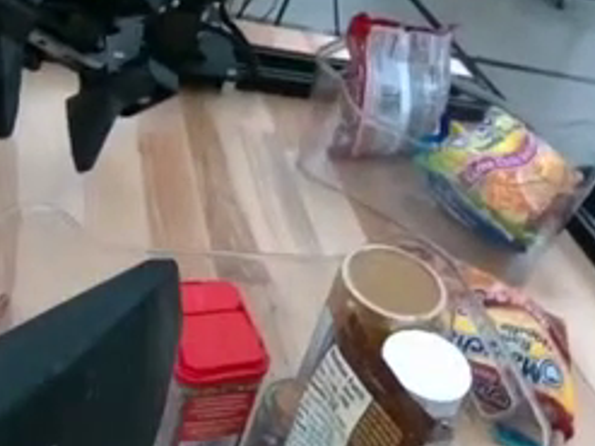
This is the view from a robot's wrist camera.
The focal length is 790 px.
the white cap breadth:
44mm
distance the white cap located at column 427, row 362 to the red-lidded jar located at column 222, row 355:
97mm
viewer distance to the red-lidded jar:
368mm
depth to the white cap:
372mm
